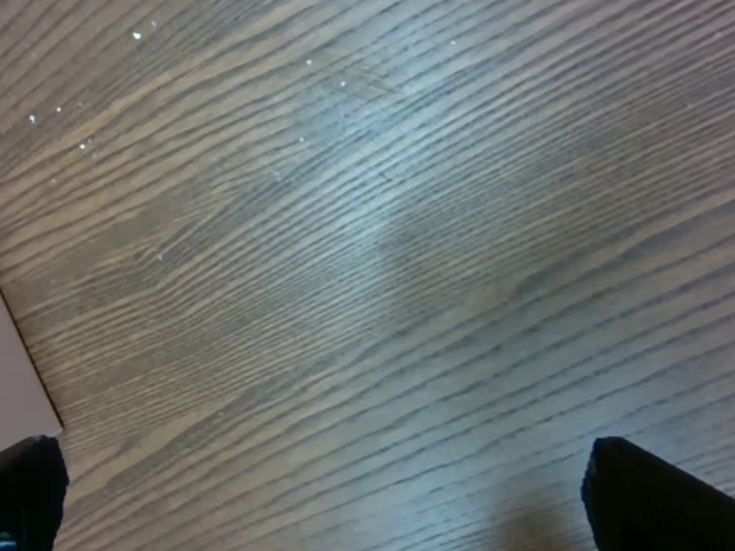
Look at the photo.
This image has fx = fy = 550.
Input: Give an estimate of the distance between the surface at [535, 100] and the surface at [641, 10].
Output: Roughly 5.0 centimeters.
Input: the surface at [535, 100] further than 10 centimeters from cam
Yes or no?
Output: yes
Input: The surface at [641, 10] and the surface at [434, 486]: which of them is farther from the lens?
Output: It would be the surface at [434, 486].
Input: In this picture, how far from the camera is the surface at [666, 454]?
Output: Maybe 25.6 centimeters.
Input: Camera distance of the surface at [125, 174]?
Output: 27.2 centimeters or so.
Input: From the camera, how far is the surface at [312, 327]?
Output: Roughly 27.2 centimeters from the viewpoint.
